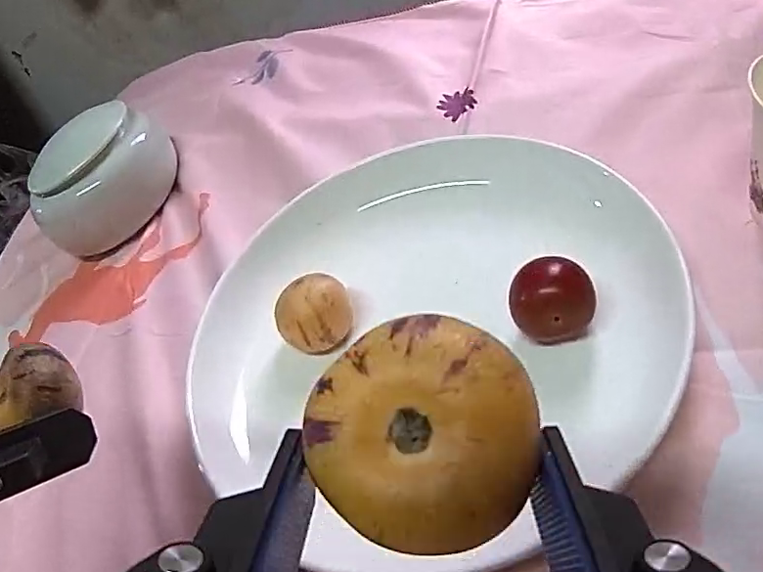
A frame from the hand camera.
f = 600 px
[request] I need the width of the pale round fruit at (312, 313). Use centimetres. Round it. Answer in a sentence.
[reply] To grasp the pale round fruit at (312, 313), the gripper must open about 4 cm.
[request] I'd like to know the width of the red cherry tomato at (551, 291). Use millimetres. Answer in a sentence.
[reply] The real-world width of the red cherry tomato at (551, 291) is close to 41 mm.
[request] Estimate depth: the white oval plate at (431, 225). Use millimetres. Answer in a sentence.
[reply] Along the camera's viewing axis, the white oval plate at (431, 225) is 360 mm out.
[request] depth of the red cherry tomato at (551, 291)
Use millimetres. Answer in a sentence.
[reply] The estimated depth of the red cherry tomato at (551, 291) from the camera is 270 mm.
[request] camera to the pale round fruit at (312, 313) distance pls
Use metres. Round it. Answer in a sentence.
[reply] The range from the camera to the pale round fruit at (312, 313) is 0.31 m.
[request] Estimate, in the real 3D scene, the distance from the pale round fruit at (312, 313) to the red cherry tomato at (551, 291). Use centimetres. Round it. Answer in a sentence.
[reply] The pale round fruit at (312, 313) and the red cherry tomato at (551, 291) are 12 cm apart.
